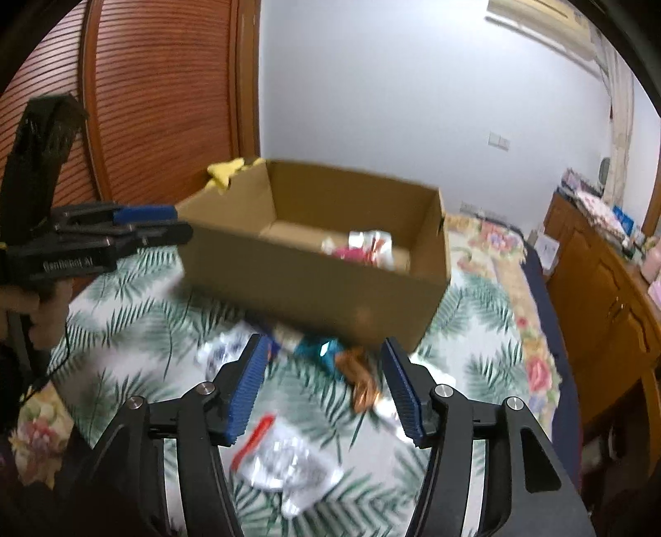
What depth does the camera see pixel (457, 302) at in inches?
about 13.1 inches
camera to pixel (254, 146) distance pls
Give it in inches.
about 79.0 inches
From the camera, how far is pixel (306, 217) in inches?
about 18.1 inches
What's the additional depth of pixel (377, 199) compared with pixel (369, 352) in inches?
about 5.0 inches
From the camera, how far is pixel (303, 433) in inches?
about 7.8 inches
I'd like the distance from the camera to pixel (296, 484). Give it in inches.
about 6.2 inches
